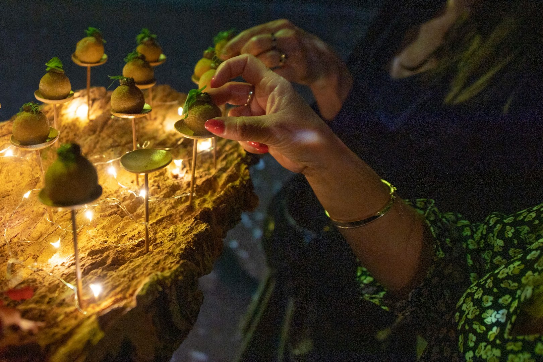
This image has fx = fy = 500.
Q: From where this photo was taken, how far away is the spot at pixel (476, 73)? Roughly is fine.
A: Around 0.52m.
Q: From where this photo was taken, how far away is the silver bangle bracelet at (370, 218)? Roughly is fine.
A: Around 0.46m.
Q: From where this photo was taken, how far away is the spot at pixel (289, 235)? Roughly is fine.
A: Around 0.61m.
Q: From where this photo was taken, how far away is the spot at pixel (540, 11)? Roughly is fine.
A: Around 0.48m.
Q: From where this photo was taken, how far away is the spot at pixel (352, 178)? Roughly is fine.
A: Around 0.46m.
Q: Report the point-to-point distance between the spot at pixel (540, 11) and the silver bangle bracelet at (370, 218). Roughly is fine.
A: Roughly 0.26m in a straight line.
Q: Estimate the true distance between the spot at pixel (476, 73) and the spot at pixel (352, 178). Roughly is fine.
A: It comes to 0.19m.
